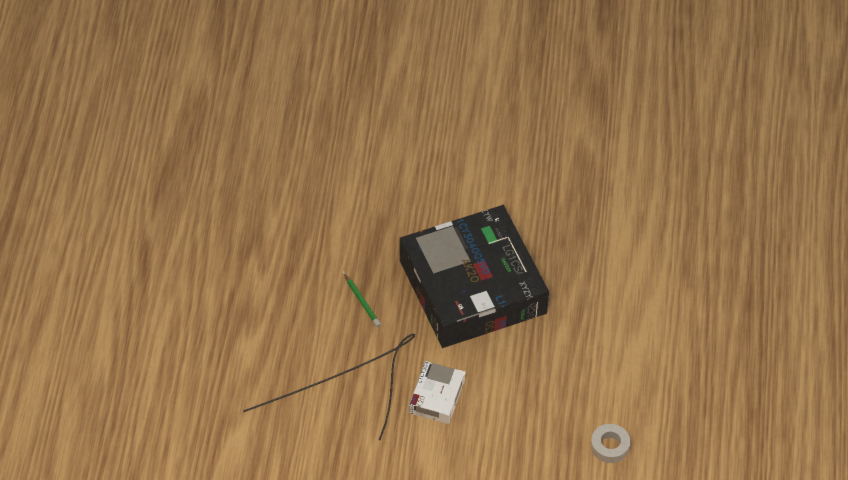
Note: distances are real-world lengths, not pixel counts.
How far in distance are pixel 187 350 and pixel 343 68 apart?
2.108ft

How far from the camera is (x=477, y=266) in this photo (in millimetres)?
4040

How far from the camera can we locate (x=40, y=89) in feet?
14.211

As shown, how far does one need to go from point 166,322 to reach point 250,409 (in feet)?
0.724

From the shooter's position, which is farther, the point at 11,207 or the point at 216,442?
the point at 11,207

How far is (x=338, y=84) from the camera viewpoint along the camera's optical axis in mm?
4347

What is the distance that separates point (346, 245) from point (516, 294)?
320mm

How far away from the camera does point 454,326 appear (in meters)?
3.986

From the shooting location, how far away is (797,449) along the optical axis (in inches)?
154.41

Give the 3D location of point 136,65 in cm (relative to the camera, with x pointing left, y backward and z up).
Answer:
(50.6, -436.6, 30.7)

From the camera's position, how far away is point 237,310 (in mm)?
4064

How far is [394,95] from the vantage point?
4334mm

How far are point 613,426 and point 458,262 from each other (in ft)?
1.233

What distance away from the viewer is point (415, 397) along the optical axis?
3.937 metres

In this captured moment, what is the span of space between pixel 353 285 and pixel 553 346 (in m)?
0.345

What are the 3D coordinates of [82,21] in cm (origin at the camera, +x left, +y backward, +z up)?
(60.9, -442.4, 39.0)

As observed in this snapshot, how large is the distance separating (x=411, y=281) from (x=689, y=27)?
0.752 metres

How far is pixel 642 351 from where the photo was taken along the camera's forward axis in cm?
402.7

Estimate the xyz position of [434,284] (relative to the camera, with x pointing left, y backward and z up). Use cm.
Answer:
(-1.7, -401.8, -7.2)
